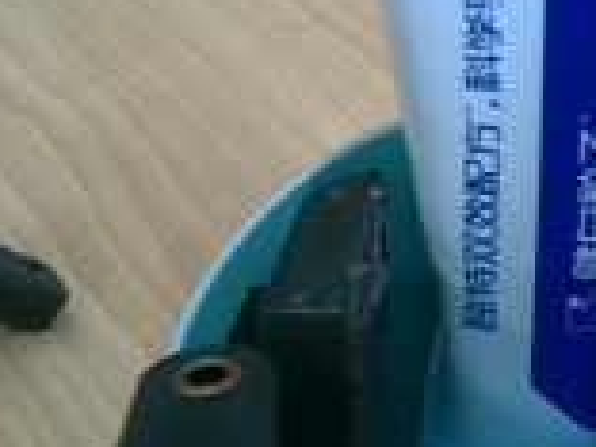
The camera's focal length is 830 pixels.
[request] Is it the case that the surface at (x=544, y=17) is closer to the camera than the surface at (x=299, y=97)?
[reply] Yes
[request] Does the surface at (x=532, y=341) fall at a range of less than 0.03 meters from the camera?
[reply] No
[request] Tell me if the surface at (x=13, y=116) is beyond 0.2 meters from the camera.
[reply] Yes
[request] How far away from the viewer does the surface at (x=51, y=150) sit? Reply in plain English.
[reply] 0.299 meters or so.
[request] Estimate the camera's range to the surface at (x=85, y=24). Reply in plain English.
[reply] The surface at (x=85, y=24) sits about 0.342 meters away.
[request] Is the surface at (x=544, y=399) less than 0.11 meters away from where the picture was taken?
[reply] Yes
